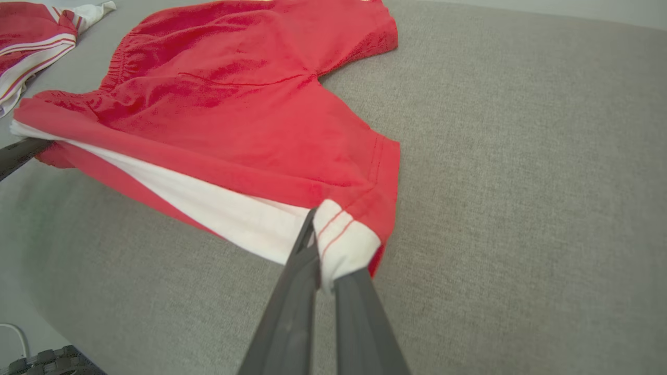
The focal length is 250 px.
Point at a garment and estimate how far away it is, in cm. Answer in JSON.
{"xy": [211, 130], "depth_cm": 23.4}
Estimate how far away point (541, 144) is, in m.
0.189
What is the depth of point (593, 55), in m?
0.226
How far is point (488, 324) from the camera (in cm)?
14.9
